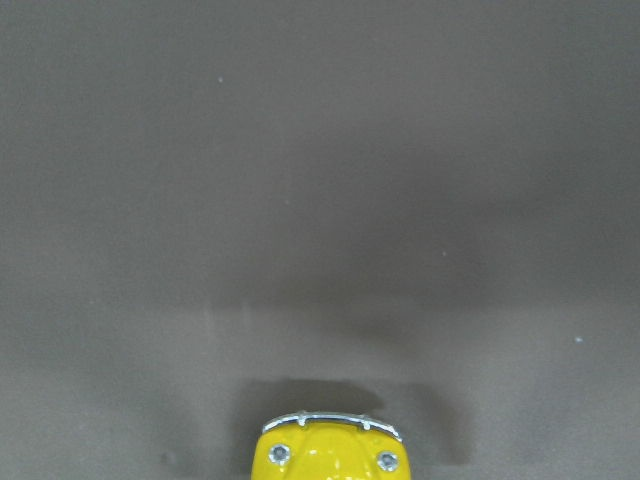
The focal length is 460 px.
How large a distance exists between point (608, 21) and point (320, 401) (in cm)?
14.7

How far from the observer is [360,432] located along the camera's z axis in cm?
14.0

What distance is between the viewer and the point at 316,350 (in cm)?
14.9

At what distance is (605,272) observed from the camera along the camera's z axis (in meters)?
0.15

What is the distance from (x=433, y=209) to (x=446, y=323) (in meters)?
0.04

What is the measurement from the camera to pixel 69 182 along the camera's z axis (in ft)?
0.46

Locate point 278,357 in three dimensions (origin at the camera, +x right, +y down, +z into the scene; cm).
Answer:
(-1.3, 3.7, 14.9)

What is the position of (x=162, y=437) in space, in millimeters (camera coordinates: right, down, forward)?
(-51, 64, 151)

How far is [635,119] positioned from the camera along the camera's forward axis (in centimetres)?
14.3

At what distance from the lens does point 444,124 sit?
14.2 centimetres

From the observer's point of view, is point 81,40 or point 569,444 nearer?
point 81,40

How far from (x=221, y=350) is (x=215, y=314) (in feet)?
0.04

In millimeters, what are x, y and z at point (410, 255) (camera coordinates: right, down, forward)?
(28, 4, 146)

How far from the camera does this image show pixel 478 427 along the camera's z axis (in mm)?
154

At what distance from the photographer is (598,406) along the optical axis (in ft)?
0.51

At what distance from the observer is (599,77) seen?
14.1cm

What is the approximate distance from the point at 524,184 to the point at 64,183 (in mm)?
141

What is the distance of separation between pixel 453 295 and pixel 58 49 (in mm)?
141

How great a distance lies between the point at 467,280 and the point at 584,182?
47mm
